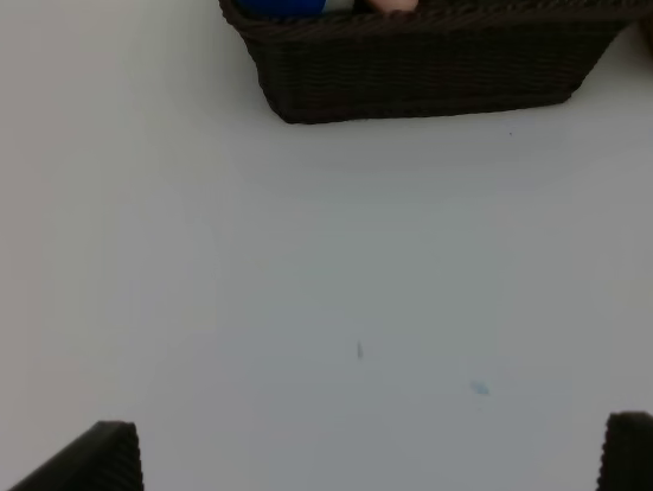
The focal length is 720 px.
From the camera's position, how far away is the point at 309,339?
16.87 inches

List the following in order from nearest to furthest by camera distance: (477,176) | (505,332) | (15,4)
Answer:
(505,332)
(477,176)
(15,4)

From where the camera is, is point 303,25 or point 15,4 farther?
point 15,4

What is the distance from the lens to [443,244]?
0.473 metres

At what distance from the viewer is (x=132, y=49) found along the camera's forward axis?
0.580m

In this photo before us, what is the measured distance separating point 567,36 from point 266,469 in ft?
1.117

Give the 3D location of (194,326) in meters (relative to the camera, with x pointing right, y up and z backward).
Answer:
(-0.079, -0.049, -0.433)

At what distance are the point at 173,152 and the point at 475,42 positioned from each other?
222mm

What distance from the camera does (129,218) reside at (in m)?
0.481

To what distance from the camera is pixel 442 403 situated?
404 millimetres

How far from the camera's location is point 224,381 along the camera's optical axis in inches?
16.18

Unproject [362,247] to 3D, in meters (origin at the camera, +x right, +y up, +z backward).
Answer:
(0.023, -0.001, -0.471)

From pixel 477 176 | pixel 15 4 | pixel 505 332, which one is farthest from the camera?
pixel 15 4

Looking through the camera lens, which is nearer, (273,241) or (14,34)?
(273,241)

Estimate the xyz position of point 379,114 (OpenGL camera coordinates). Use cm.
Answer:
(4.0, 9.8, -53.9)

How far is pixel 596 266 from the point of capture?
46.6cm

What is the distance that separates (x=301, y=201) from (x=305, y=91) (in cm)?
7.7

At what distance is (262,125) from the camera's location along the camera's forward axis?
0.535 metres

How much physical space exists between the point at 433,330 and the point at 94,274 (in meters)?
0.212

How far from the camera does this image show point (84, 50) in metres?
0.577

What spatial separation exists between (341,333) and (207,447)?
0.101 metres

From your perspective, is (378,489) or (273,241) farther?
(273,241)

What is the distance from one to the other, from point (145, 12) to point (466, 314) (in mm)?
371
